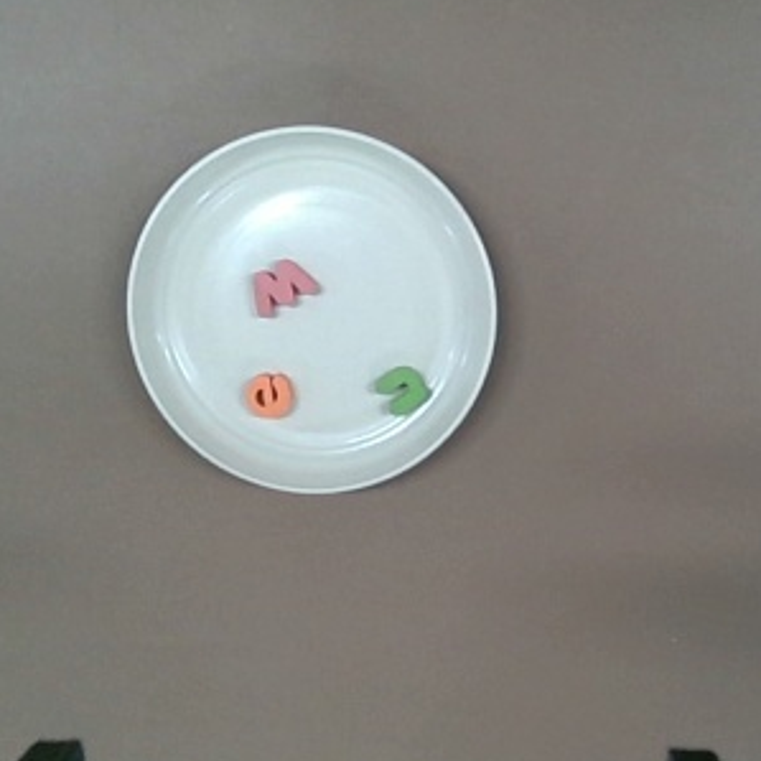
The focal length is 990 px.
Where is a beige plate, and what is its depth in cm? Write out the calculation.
Position in the image: (176, 344)
Opposite edges: (128, 310), (497, 310)
Apparent size = 497 − 128 = 369 px
Real size ≈ 19.9 cm
Distance = focal length × real size ÷ apparent size = 990 × 19.9 ÷ 369 = 53.4 cm
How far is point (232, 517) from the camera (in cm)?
58.0
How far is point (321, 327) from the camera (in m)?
0.55
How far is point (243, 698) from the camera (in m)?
0.60
